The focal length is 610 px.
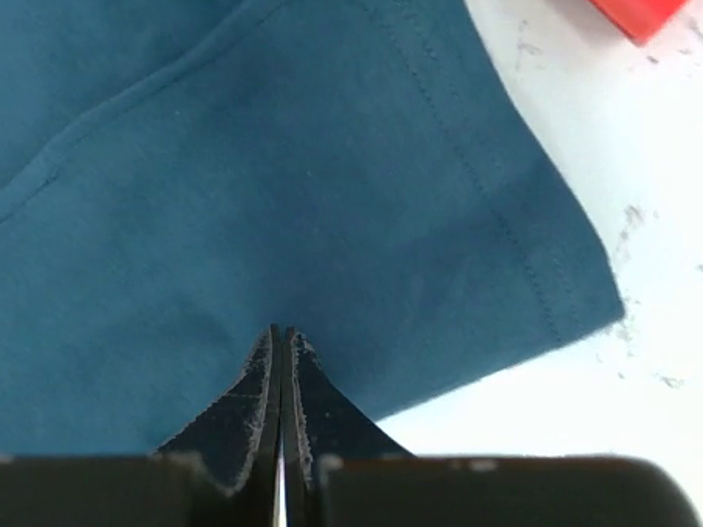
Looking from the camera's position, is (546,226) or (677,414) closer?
(546,226)

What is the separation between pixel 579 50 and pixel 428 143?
5.0cm

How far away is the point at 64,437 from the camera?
16.5 cm

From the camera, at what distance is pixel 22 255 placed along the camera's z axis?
0.16 meters

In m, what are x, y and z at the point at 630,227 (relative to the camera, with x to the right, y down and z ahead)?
(0.076, -0.010, 0.174)

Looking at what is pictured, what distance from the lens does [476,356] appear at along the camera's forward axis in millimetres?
162

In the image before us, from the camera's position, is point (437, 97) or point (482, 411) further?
point (482, 411)

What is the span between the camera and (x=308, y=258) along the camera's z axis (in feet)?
0.53

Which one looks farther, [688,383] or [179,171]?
[688,383]

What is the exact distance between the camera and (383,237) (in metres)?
0.16

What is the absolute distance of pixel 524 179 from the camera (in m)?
0.16

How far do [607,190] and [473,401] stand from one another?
0.227 ft

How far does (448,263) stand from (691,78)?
82 mm

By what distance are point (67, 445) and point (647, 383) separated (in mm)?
165

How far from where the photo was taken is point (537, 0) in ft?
0.54

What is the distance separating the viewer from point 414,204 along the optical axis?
0.16 metres

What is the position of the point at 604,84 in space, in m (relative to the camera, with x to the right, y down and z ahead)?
(0.067, -0.048, 0.169)

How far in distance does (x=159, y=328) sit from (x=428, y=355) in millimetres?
73

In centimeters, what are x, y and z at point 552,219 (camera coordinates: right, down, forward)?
(5.1, -1.1, 15.9)

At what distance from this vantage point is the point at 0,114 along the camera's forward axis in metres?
0.16
